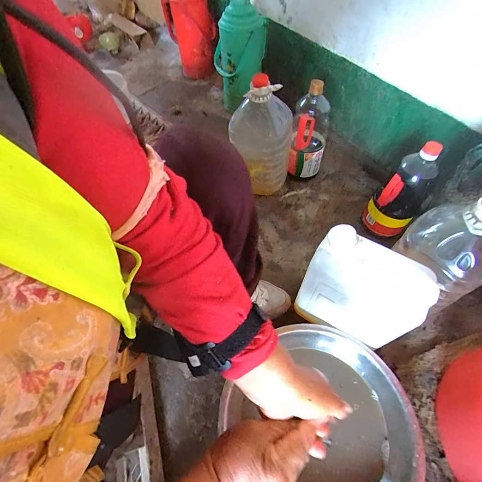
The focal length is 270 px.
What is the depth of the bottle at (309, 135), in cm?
83.0
